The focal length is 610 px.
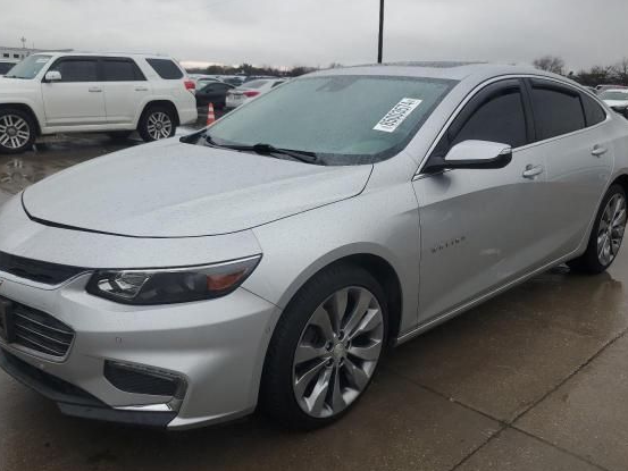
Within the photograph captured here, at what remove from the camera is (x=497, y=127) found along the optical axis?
347cm

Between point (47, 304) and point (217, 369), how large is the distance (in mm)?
661

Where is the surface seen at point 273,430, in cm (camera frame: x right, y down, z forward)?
(-18, 87, 270)

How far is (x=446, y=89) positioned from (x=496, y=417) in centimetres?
170

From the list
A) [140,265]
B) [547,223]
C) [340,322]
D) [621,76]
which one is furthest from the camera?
[621,76]

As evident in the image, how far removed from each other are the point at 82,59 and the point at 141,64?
110 centimetres

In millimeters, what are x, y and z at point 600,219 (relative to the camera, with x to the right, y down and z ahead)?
(2146, -119, 4548)

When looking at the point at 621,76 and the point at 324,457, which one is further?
the point at 621,76

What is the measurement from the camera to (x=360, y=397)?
2.87 meters

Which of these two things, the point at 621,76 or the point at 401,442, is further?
the point at 621,76

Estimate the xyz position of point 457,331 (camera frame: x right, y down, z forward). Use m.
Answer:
(0.90, 0.61, 3.79)

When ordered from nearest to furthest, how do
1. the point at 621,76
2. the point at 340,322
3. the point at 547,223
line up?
the point at 340,322 < the point at 547,223 < the point at 621,76

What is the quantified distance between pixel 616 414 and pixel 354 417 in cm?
126

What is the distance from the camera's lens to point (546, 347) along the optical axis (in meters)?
3.60

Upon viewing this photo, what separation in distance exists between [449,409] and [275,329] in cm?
110

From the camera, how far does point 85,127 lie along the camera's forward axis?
11123 mm

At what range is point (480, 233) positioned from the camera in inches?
128

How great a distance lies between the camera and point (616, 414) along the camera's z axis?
2.89 meters

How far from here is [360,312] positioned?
8.88 ft

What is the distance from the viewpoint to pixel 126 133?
12.6m

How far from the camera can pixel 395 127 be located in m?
3.09

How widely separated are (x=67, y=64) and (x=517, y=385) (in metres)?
10.2

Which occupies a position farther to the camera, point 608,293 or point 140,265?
point 608,293
